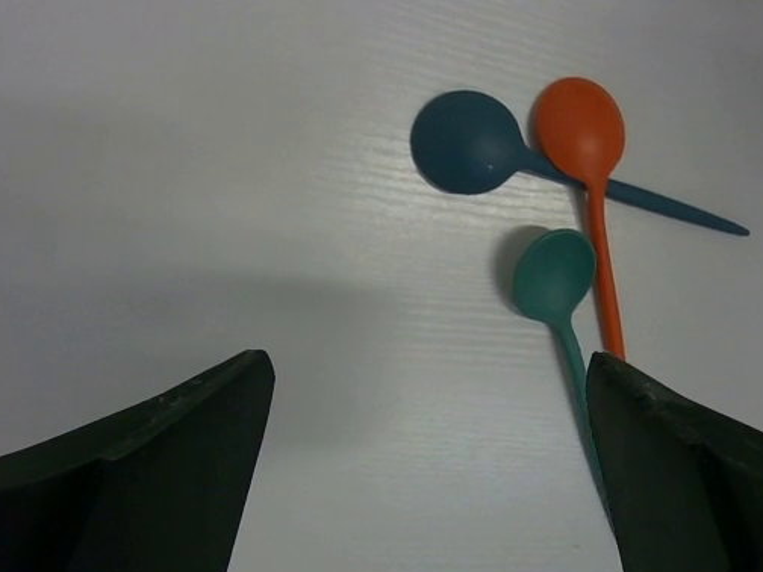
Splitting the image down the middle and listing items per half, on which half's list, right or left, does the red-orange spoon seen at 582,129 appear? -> right
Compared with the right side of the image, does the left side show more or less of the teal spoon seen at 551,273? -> less
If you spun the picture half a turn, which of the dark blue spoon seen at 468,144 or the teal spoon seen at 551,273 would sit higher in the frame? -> the teal spoon
